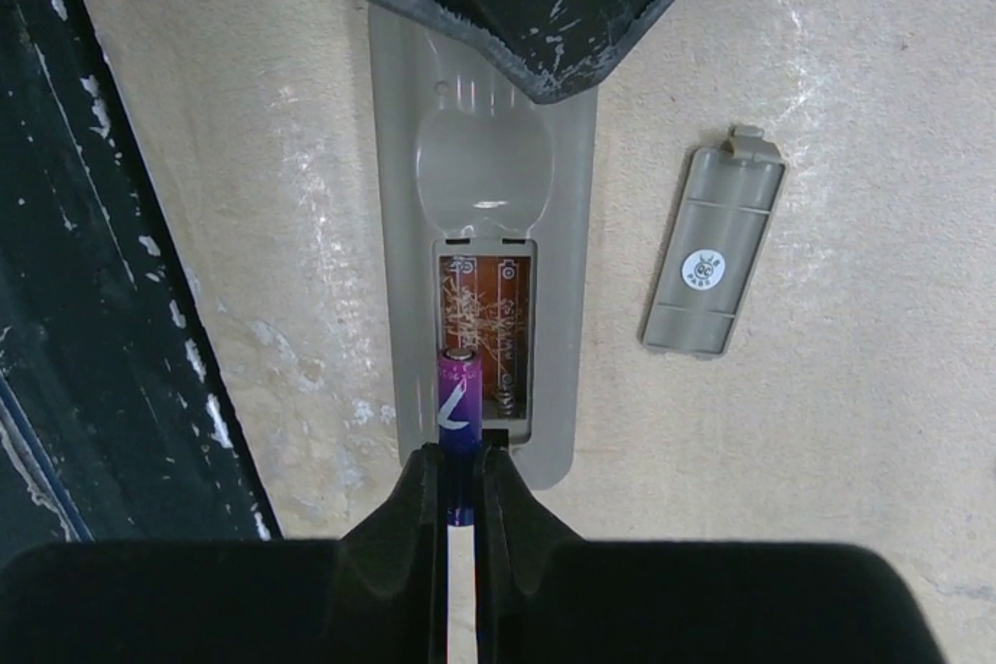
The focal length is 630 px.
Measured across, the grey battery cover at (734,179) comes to 1.0 in.
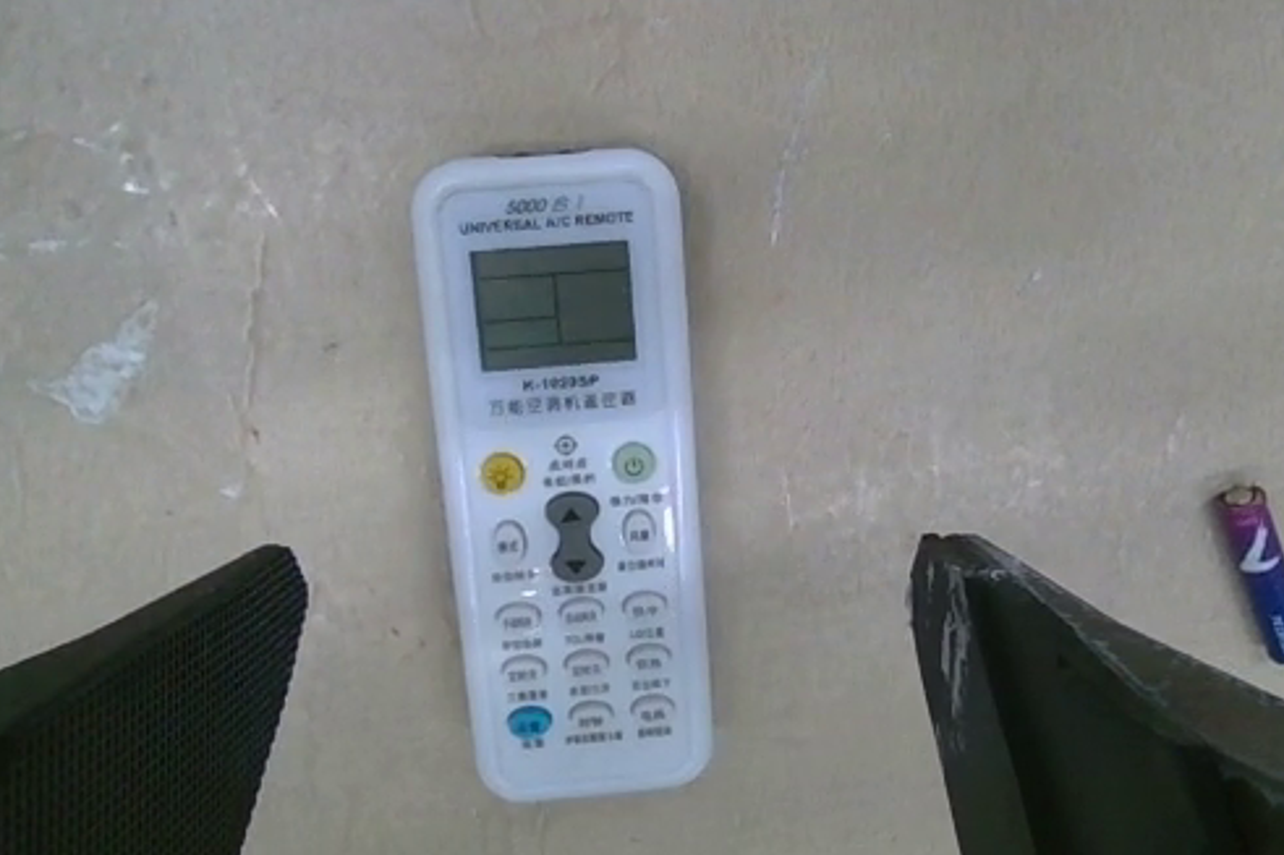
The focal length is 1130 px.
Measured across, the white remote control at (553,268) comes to 1.9 in.
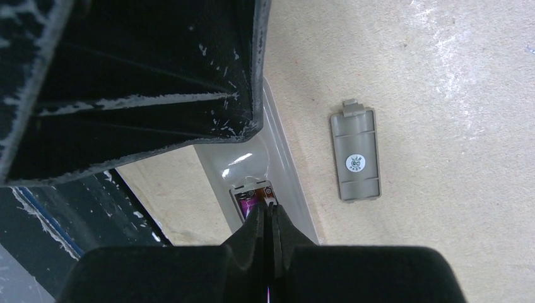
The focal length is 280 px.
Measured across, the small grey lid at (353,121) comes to 0.9 in.
